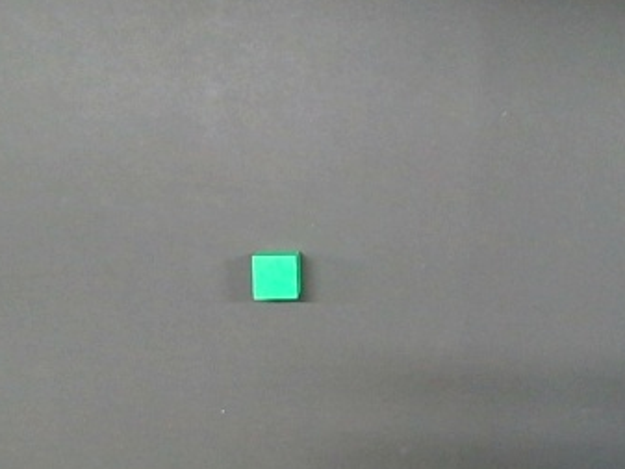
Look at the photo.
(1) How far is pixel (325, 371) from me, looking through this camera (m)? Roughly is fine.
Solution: about 0.61 m
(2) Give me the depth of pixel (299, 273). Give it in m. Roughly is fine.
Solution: about 0.58 m
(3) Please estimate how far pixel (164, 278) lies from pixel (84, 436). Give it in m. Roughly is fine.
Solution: about 0.16 m
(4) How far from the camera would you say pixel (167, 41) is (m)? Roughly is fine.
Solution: about 0.59 m
